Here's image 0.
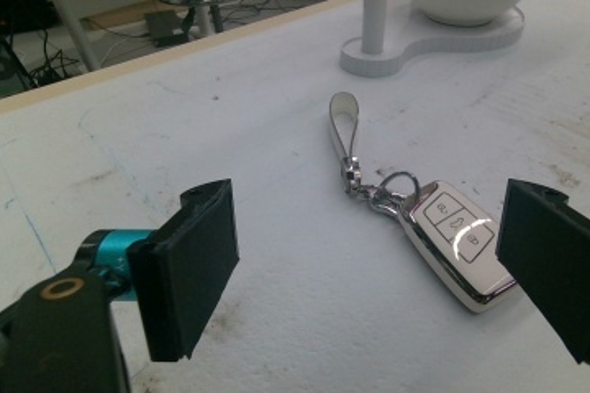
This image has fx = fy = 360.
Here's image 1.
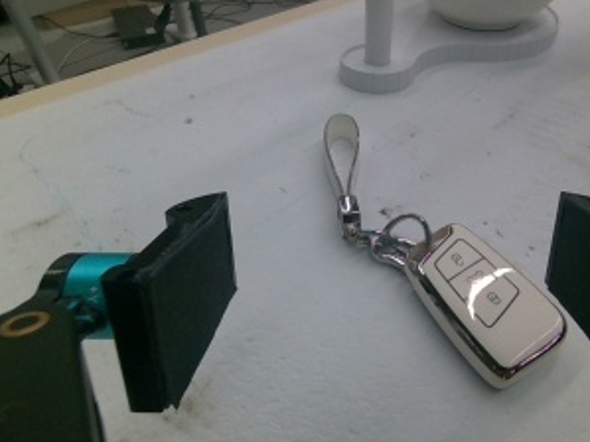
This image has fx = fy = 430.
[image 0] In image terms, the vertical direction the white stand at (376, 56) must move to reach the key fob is down.
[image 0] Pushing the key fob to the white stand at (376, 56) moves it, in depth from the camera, farther
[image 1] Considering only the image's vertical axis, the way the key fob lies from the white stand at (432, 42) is down.
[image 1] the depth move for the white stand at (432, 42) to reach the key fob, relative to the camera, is closer
